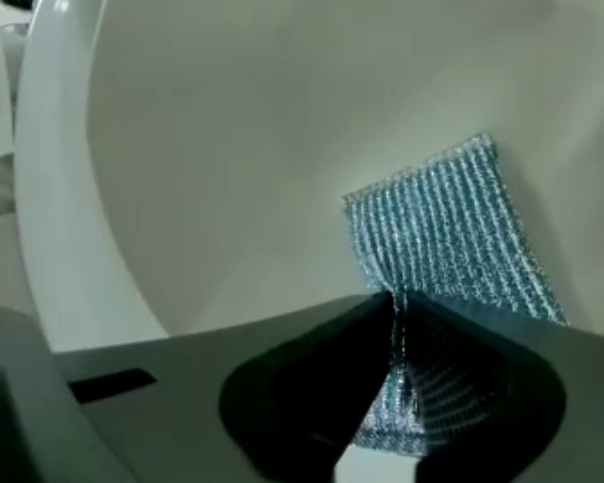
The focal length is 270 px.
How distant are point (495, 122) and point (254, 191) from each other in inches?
5.86

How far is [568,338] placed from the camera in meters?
0.052

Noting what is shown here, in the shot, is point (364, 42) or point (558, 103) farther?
point (364, 42)

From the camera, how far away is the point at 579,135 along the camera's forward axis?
2.98 inches

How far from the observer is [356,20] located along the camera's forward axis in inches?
4.63

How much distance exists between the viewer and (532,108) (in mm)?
86

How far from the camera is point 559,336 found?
0.055 metres

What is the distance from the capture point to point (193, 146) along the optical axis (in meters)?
0.182

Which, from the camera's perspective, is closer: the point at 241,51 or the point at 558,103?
the point at 558,103

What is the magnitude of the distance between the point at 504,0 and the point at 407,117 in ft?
0.276

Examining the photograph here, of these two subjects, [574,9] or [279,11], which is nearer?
[574,9]

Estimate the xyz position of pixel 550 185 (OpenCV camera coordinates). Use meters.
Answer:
(0.117, -0.020, 0.092)

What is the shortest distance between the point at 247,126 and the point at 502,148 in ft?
0.499

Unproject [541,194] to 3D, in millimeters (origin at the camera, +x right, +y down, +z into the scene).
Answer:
(114, -17, 97)

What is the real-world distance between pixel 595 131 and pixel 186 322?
314mm

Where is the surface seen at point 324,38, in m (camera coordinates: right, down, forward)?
(0.005, -0.114, 0.130)

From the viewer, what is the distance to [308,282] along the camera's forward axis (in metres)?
0.181

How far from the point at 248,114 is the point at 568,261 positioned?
0.673ft

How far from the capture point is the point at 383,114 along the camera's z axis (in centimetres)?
12.9

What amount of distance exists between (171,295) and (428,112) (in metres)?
0.238

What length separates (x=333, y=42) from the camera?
128mm
